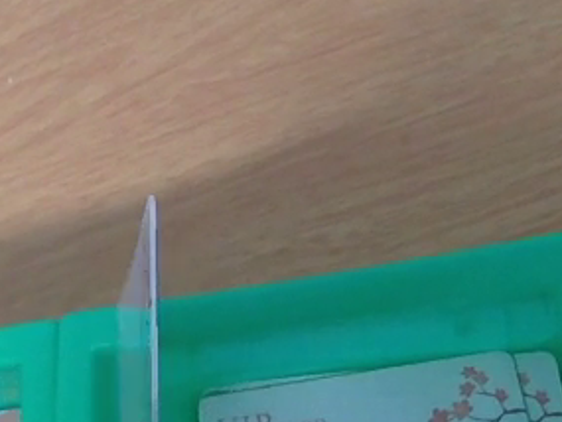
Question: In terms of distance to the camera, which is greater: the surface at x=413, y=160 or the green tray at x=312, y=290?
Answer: The surface at x=413, y=160.

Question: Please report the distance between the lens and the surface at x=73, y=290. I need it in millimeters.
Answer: 281 mm.

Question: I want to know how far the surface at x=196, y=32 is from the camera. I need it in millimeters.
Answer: 305 mm.

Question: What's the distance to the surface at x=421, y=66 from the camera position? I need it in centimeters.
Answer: 26.8 cm.

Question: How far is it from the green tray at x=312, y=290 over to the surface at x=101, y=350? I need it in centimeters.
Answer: 5.2 cm.

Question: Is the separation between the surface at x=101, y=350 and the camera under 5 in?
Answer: No.

